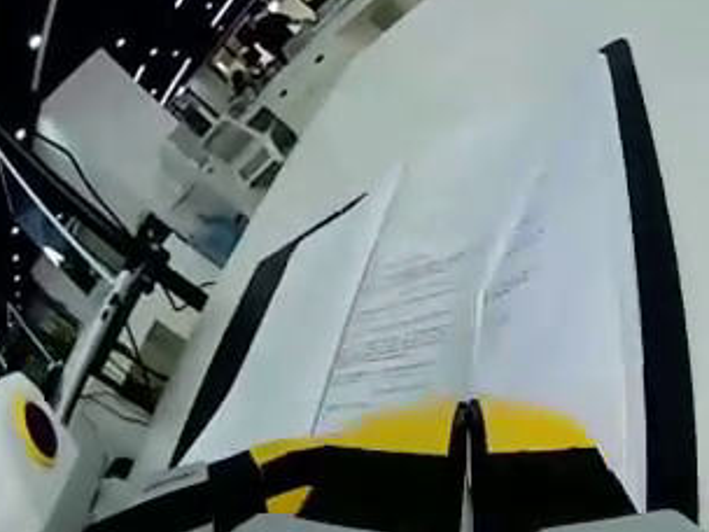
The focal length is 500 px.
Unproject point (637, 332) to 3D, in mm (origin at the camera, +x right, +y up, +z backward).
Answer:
(95, -26, -147)

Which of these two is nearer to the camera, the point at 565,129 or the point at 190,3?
the point at 565,129

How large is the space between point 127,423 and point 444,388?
1.917m

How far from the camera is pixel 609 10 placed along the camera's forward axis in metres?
0.294

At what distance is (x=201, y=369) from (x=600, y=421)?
50.1 cm

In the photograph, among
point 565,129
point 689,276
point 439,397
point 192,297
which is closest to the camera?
point 689,276

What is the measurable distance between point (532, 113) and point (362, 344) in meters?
0.177

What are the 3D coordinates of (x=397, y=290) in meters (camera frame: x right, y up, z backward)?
(0.025, -0.014, -0.286)

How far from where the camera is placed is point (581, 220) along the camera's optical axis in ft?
0.642

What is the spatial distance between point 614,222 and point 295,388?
0.230 meters

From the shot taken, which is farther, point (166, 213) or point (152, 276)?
point (166, 213)

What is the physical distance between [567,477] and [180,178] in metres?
4.402

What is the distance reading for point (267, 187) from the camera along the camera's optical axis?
3.566 metres

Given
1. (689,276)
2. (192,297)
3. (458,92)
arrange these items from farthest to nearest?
(192,297), (458,92), (689,276)

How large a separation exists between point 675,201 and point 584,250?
0.142ft

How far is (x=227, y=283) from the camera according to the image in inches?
27.71

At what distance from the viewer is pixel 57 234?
57.8 cm

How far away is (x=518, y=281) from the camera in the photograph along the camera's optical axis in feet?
0.677

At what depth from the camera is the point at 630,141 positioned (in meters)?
0.206

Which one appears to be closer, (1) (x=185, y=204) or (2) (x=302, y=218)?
(2) (x=302, y=218)

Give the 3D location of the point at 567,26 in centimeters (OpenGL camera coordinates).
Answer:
(16.8, 19.1, -33.5)

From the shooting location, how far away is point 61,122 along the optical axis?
13.075 ft

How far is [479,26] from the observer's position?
519 millimetres
